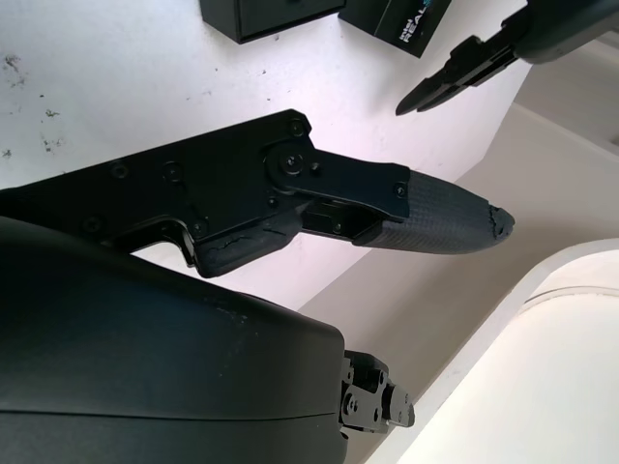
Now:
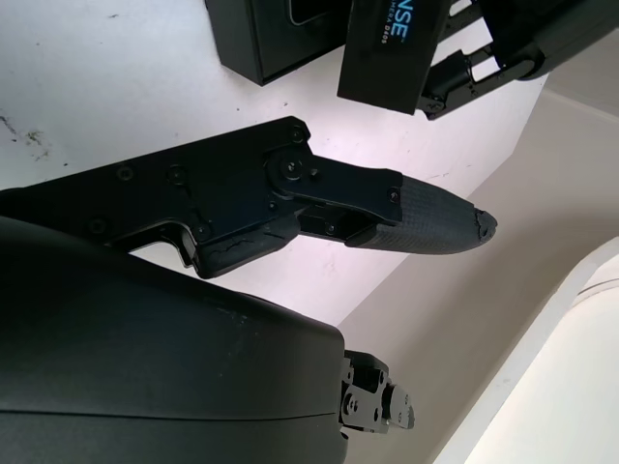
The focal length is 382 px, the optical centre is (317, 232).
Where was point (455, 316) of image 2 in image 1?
[414, 310]
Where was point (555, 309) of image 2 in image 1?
[507, 309]
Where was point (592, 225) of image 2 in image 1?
[549, 235]
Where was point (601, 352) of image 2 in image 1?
[545, 352]
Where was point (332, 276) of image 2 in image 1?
[298, 256]
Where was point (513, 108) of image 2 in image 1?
[486, 115]
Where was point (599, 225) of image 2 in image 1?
[555, 235]
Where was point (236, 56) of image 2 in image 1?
[216, 11]
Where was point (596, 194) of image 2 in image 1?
[555, 206]
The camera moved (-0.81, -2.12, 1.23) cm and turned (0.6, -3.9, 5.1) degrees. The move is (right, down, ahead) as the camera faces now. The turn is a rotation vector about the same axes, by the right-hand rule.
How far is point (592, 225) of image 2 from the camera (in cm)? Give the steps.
Match in image 1: (549, 235)
Lens distortion: small
Corrected for the turn = (549, 235) rotated by (-0.6, 3.9, -5.1) degrees = (586, 216)
Disparity in y = 216 − 225 = -9 px, too small to triangulate
Depth by eye ≈ 88.0 cm
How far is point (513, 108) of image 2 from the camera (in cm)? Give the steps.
Match in image 1: (486, 115)
Lens distortion: small
Corrected for the turn = (486, 115) rotated by (-0.6, 3.9, -5.1) degrees = (506, 100)
Disparity in y = 100 − 108 = -8 px, too small to triangulate
Depth by eye ≈ 73.4 cm
